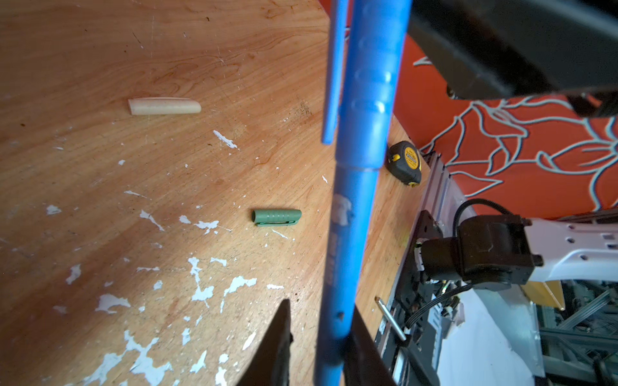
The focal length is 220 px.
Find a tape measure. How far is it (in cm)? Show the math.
Pixel: (404, 156)
Edges: (402, 141), (404, 183)
Apparent size = sqrt((404 - 402)^2 + (183 - 141)^2) = 42 px
Real size: about 7.6 cm
Depth = focal length * real size / apparent size = 220 * 7.6 / 42 = 39.8 cm
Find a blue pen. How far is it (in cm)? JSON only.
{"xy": [357, 126], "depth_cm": 5.2}
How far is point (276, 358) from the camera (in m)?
0.064
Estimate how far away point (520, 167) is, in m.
0.504
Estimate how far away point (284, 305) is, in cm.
8.7
